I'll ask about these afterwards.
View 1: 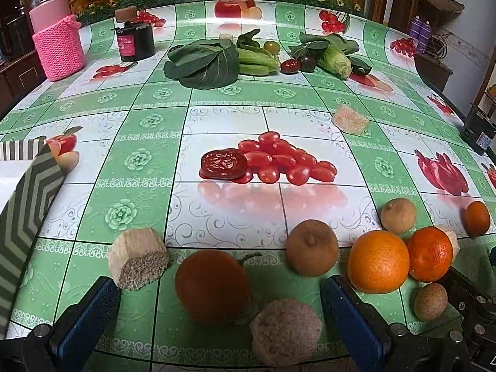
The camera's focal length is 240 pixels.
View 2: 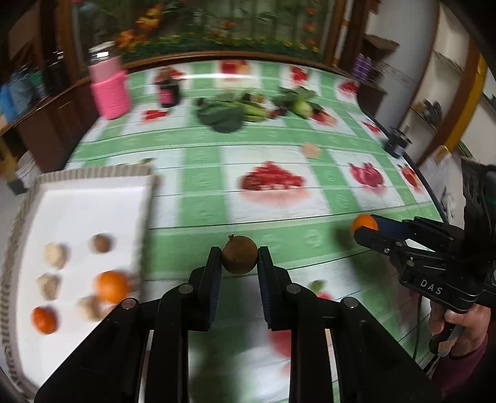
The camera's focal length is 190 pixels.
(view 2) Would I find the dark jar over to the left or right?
Left.
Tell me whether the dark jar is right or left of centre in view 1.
Left.
